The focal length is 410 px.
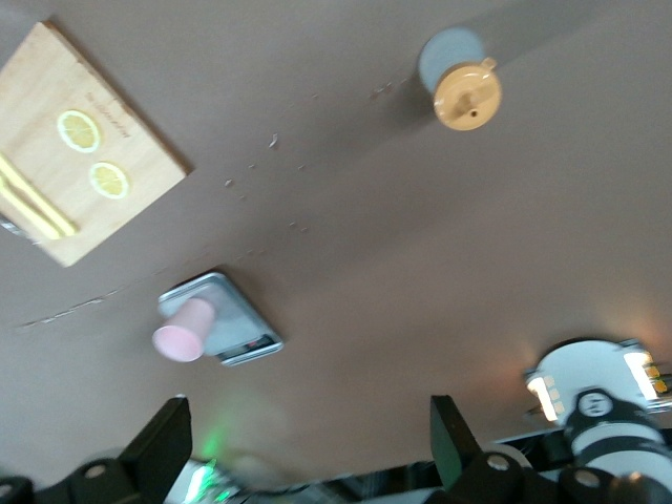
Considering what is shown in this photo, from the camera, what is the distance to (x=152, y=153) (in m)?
0.57

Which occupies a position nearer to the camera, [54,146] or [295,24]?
[295,24]

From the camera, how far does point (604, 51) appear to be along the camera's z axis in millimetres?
438

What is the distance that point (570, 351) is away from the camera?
669mm

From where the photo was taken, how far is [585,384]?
0.62 m

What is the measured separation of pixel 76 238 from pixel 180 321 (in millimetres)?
240

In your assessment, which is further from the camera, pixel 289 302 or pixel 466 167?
pixel 289 302

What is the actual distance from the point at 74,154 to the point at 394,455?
904 millimetres

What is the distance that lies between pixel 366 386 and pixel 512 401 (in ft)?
0.95

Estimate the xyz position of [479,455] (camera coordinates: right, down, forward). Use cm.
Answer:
(3.9, 5.6, 11.1)

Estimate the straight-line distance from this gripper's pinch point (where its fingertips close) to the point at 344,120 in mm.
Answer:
426

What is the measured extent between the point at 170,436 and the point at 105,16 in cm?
54.6

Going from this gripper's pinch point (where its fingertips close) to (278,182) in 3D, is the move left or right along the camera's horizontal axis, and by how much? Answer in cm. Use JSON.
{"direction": "left", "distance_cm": 7.5}

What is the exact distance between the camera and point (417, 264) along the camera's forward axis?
2.091 feet

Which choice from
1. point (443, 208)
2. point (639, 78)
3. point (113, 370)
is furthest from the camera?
point (113, 370)

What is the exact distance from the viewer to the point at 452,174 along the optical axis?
1.788 ft

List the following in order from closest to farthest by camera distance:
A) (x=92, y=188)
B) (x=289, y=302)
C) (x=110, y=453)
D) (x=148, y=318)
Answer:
(x=92, y=188)
(x=289, y=302)
(x=148, y=318)
(x=110, y=453)

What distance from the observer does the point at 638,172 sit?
508mm

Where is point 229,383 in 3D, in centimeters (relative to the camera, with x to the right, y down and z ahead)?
(-24.1, 28.8, 89.5)

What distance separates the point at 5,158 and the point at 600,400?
0.96 meters

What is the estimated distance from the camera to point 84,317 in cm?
82.8

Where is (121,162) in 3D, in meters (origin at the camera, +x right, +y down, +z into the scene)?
(-0.313, -0.132, 0.582)

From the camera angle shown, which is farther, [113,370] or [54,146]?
[113,370]

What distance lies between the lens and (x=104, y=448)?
1171 millimetres

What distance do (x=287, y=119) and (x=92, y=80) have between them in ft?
0.83

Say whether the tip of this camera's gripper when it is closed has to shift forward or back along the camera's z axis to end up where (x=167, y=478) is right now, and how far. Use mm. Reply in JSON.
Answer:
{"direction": "back", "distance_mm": 37}

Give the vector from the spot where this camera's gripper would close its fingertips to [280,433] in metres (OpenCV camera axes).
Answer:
(-0.129, 0.377, 0.820)
